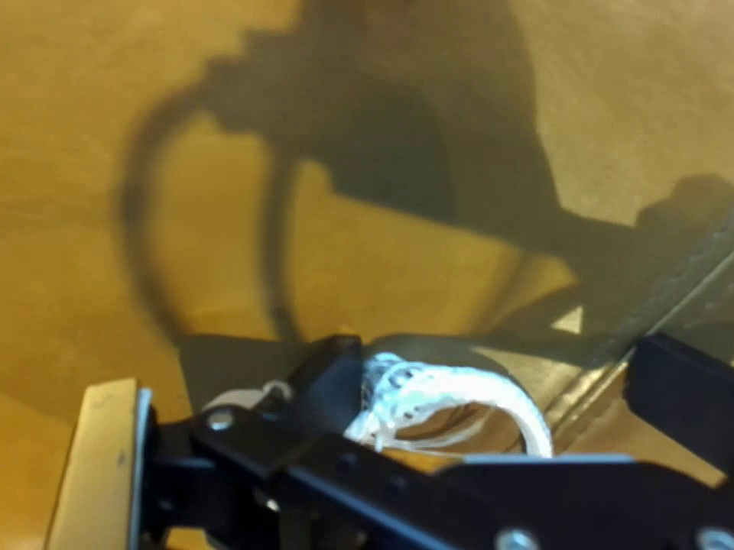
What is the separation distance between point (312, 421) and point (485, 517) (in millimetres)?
53

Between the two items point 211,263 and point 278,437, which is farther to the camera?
point 211,263

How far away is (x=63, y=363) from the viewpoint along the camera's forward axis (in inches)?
5.35

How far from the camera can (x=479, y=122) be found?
117 mm

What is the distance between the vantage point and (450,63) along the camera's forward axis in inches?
4.41

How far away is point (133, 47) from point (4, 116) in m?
0.030

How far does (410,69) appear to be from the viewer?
0.112 m

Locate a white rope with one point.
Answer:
[462, 386]

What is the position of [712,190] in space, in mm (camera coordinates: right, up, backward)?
(77, 19, -122)

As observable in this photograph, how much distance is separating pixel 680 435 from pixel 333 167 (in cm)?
9.9

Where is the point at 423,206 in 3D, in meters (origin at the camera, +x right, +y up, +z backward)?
(0.012, 0.015, -0.123)

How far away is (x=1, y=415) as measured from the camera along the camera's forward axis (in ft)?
0.463

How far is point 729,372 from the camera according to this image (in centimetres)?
11.7

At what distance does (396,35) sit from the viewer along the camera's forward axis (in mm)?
110

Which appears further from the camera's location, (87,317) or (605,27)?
(87,317)

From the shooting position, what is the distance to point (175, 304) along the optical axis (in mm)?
131

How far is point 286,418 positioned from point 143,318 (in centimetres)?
4.6
